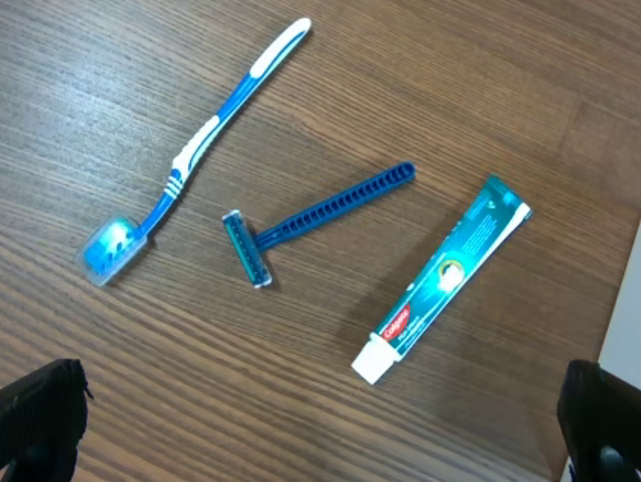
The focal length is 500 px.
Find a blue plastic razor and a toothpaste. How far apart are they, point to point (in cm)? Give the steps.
Blue plastic razor: pixel (394, 177), depth ≈ 28.8 cm
Toothpaste: pixel (498, 210), depth ≈ 29.7 cm
Gap across the image ≈ 6.7 cm
Depth gap = 29.7 - 28.8 = 0.9 cm
Total distance = √(gap across the image² + depth gap²) = √(6.7² + 0.9²) = 6.8 cm
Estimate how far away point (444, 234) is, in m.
0.299
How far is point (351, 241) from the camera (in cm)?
29.1
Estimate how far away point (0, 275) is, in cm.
26.1
